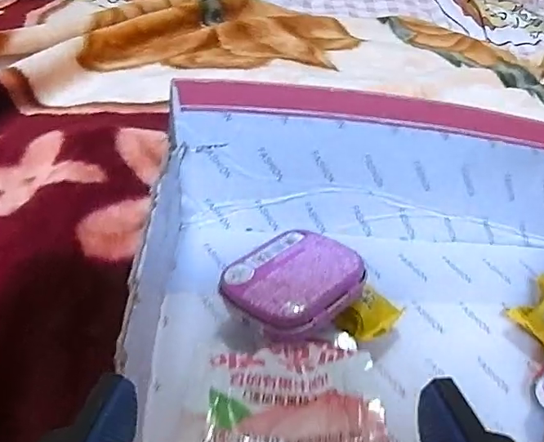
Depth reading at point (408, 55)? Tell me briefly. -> 60 cm.
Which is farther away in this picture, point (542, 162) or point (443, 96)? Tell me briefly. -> Probably point (443, 96).
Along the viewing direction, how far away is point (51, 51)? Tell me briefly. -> Depth: 43 cm.
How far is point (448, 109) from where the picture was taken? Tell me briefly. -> Close to 23 cm.
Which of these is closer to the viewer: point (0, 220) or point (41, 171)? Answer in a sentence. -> The nearer one is point (0, 220).
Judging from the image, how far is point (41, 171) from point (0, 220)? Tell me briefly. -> About 6 cm.
